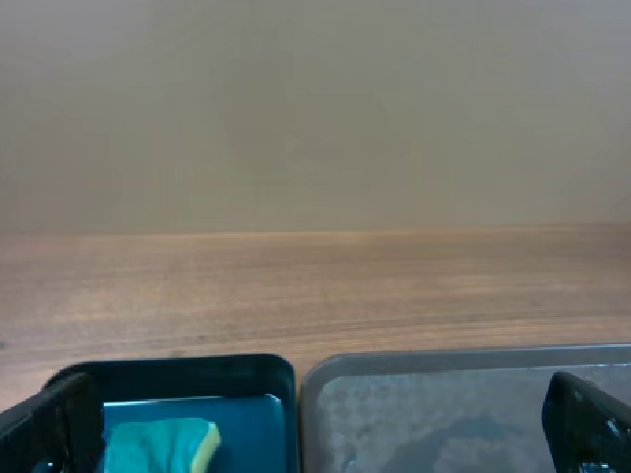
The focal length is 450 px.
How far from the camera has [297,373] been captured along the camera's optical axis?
39.5 cm

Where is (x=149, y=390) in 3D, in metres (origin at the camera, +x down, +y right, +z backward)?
(0.123, -0.132, -0.355)

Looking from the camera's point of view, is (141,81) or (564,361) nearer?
(564,361)

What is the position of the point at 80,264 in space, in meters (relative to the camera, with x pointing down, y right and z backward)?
(0.035, -0.294, -0.557)

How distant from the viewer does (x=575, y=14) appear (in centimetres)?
54.6

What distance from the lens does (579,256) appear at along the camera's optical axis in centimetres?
60.2

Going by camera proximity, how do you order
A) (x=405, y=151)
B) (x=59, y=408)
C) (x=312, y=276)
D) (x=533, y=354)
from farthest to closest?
(x=405, y=151)
(x=312, y=276)
(x=533, y=354)
(x=59, y=408)

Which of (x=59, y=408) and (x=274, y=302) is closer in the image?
(x=59, y=408)

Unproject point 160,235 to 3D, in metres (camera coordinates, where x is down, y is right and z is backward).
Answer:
(-0.001, -0.218, -0.631)

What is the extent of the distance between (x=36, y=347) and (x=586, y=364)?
20.40 inches

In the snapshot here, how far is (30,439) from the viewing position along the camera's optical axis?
76 mm

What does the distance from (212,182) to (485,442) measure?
44.4 cm

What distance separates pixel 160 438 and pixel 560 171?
629 millimetres

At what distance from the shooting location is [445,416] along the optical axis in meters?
0.352

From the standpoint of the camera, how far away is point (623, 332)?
455 millimetres

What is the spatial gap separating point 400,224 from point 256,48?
0.315 meters

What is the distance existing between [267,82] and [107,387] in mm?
382

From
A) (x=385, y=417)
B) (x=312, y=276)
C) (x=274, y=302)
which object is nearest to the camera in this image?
(x=385, y=417)

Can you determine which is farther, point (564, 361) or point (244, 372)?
point (564, 361)

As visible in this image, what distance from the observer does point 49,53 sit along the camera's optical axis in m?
0.510

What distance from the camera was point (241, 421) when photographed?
344 mm

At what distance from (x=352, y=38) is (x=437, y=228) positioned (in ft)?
0.976

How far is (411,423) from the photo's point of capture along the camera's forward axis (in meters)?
0.346
